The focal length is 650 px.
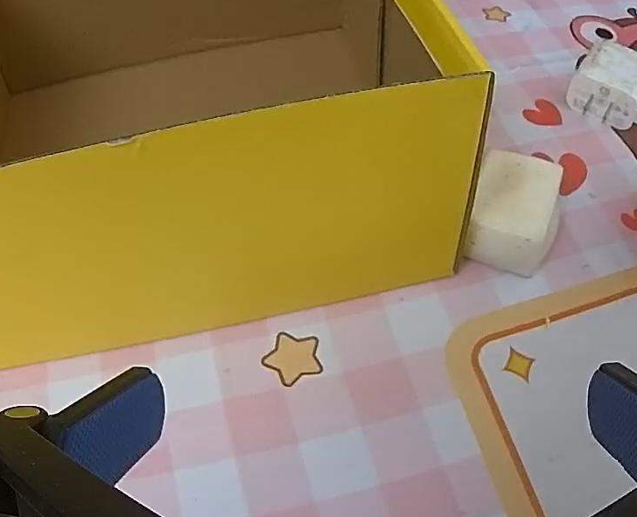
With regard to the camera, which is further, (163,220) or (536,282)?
(536,282)

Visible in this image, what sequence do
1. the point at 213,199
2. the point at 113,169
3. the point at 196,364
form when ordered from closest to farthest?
the point at 113,169 → the point at 213,199 → the point at 196,364

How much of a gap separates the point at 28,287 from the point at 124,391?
0.137 metres

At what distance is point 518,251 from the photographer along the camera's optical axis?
289mm

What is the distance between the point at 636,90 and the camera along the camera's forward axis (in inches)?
13.52

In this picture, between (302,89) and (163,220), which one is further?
(302,89)

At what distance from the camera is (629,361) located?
271 millimetres

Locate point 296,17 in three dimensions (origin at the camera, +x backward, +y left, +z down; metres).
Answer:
(-0.406, 0.016, -0.157)

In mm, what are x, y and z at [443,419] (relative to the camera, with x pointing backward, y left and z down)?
(-262, -51, 67)

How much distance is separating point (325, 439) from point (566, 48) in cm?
31.4

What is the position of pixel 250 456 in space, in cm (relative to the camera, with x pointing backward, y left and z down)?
(-25.6, 2.8, 8.0)

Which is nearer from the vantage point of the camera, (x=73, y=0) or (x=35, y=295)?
(x=35, y=295)

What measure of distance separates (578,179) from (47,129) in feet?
1.037

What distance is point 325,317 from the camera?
29.3 cm

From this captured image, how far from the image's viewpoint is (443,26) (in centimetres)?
23.2

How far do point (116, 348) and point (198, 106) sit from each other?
0.538 feet

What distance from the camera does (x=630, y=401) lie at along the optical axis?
11.1 cm

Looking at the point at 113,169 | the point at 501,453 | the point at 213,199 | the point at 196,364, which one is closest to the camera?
the point at 113,169

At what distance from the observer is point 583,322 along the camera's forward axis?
0.933ft

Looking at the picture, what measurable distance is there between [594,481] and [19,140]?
0.364 meters

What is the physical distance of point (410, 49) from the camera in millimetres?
274

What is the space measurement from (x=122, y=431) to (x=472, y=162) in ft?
0.554

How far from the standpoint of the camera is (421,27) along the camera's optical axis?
252 millimetres
